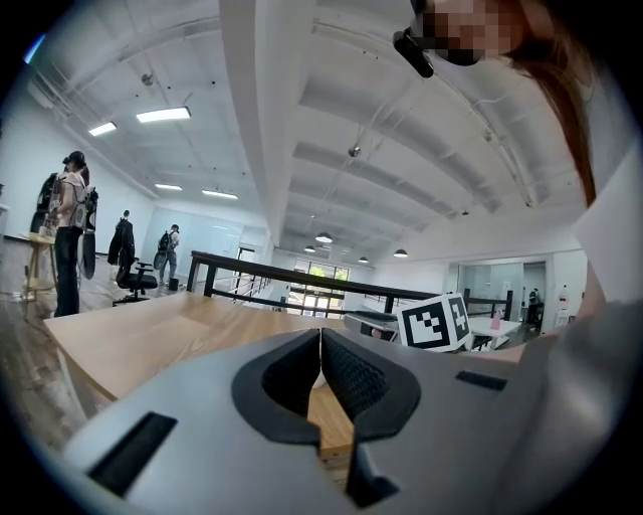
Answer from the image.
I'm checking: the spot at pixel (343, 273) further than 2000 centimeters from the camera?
No.

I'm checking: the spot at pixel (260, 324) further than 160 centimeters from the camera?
No.

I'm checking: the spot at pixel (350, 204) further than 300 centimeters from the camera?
Yes.

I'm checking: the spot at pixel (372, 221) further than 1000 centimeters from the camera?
No.

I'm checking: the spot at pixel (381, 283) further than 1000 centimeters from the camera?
No.

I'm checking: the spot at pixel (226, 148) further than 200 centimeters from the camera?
Yes.

